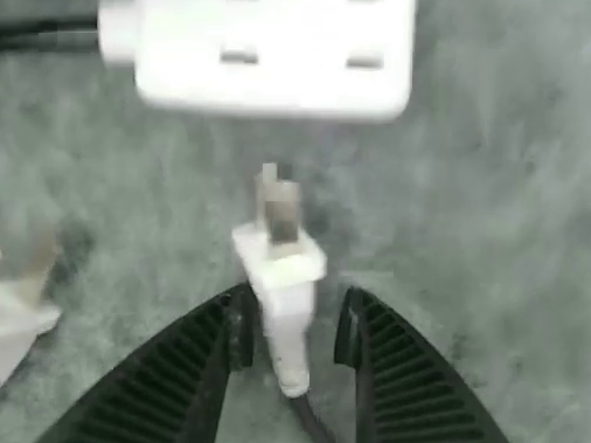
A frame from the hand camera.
Input: Distance of point (x=473, y=87) from camera < 0.05 m? Write 1 for yes and 0 for no.
Output: 0
Input: Distance of the two-prong plug at (x=278, y=261) from camera < 0.06 m? Write 1 for yes and 0 for no.
Output: 0
Input: Distance of point (x=209, y=262) from camera < 0.2 m? Write 1 for yes and 0 for no.
Output: 1
Input: Distance of point (x=561, y=77) from camera < 0.24 m? Write 1 for yes and 0 for no.
Output: 1
